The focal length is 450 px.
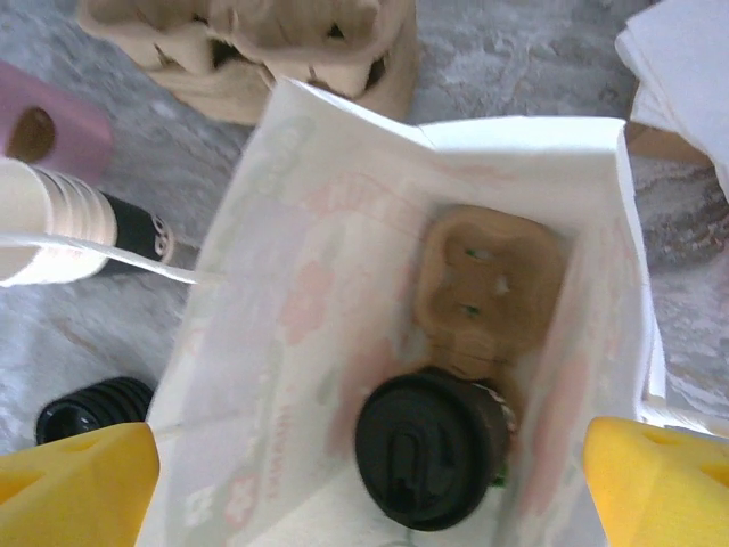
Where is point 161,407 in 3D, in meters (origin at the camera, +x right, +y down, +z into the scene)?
(-0.076, 0.050, 0.164)

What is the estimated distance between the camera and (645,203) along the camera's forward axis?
368 mm

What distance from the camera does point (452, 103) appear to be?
0.407 m

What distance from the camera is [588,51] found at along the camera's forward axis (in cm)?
38.3

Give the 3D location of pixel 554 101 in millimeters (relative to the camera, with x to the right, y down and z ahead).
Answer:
(165, -151, 388)

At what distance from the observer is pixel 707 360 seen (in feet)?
1.157

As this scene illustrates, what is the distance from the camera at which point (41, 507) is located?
0.207ft

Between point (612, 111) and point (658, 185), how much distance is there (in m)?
0.074

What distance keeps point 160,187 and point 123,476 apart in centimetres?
44.3

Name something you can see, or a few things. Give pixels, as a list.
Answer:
- carrier (490,279)
- paper bag (299,299)

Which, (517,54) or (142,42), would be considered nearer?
(142,42)

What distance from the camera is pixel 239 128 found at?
1.486ft

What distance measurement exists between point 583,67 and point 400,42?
0.195 metres

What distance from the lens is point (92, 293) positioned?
48.1 cm

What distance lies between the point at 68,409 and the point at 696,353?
536mm

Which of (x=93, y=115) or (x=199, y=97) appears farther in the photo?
(x=93, y=115)

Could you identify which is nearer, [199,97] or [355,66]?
[355,66]

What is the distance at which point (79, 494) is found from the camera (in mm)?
71
